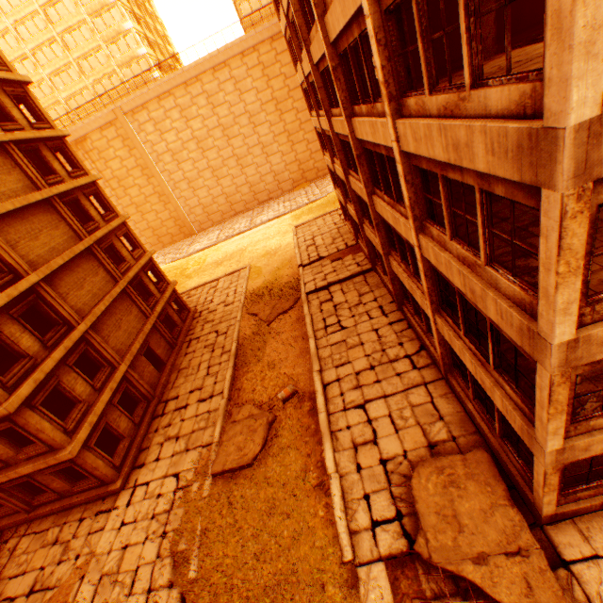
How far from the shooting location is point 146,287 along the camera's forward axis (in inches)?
885

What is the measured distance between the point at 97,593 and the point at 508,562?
45.1 ft

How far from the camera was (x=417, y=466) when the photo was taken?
9328 mm

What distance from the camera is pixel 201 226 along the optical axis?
47938 mm

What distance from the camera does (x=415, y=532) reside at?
8.52m

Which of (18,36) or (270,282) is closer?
(270,282)

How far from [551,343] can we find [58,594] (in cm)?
1834

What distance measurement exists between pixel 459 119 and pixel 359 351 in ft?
37.5

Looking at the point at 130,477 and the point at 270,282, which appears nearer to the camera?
the point at 130,477

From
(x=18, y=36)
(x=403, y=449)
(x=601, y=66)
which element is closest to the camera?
(x=601, y=66)

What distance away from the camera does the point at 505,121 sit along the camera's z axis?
3.82 meters

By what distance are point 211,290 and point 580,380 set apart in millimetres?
28078

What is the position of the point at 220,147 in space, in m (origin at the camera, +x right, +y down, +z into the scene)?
(-11.45, -21.65, 42.38)

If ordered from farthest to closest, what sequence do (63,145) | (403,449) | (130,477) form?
(63,145) → (130,477) → (403,449)

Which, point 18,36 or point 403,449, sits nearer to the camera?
point 403,449

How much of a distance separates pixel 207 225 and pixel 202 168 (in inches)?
332

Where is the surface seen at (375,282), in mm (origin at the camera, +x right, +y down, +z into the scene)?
(4715, -1231, 19219)

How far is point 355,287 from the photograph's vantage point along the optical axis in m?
19.6

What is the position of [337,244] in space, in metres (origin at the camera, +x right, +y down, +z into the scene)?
(3.14, -4.93, 26.06)

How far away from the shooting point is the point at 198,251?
3950cm

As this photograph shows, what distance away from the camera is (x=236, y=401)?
16328mm

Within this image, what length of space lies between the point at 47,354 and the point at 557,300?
58.9 ft

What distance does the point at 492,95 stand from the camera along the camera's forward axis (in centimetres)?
392
